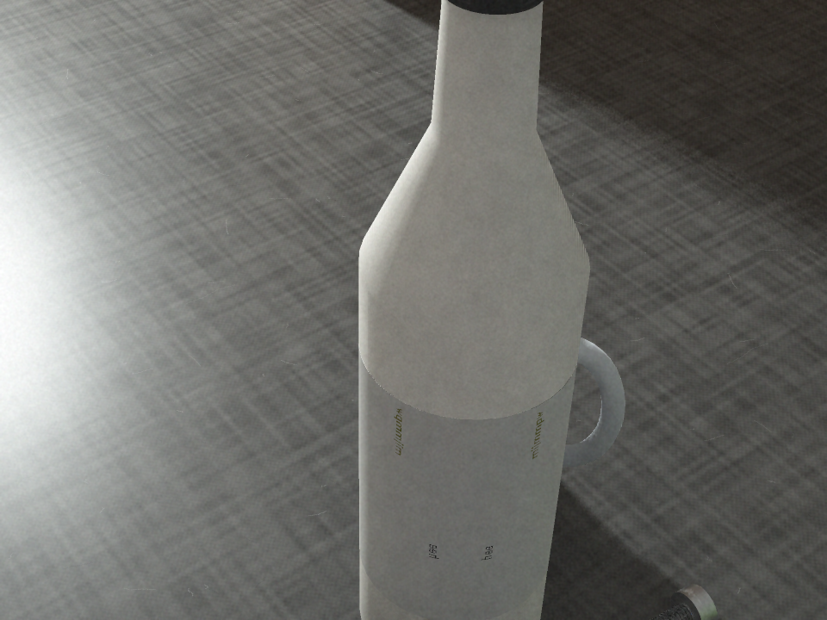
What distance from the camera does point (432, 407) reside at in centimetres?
43.8

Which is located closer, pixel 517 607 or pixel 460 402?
pixel 460 402

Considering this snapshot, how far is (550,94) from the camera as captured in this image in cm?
86.9

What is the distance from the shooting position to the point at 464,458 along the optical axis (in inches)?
17.75

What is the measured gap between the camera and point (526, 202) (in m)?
0.41

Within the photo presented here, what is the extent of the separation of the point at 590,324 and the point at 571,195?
112mm

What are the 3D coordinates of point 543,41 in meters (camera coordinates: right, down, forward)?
(0.088, -0.182, 0.919)

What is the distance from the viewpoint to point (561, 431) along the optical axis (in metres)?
0.47

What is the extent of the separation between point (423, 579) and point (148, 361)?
0.23m

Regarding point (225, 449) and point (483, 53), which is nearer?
point (483, 53)

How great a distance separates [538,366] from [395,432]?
5.7 centimetres

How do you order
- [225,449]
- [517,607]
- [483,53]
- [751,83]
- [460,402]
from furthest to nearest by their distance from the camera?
[751,83]
[225,449]
[517,607]
[460,402]
[483,53]

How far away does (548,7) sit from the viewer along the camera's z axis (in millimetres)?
955

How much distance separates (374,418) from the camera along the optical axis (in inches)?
18.24

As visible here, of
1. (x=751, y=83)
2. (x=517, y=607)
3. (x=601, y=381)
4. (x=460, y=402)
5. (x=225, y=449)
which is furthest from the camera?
(x=751, y=83)

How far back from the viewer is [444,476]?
45.8 cm

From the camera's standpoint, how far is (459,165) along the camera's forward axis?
400mm

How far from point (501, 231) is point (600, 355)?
0.16 m

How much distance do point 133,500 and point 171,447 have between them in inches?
1.38

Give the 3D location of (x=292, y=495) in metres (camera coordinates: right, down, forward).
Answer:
(-0.055, 0.084, 0.609)

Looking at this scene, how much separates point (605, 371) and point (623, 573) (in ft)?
0.31

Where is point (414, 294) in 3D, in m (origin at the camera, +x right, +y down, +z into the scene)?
(0.000, -0.005, 0.417)

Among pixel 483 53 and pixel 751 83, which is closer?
pixel 483 53
